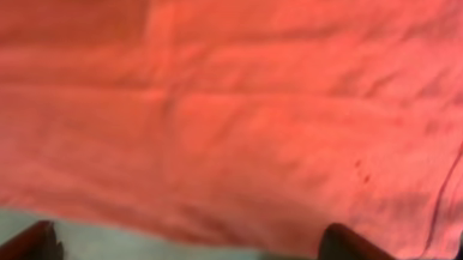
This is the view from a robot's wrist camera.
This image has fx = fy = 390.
From the wrist camera view, how far is the T-shirt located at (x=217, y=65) from the fingertips? Give it in centimetres.
=> 10.6
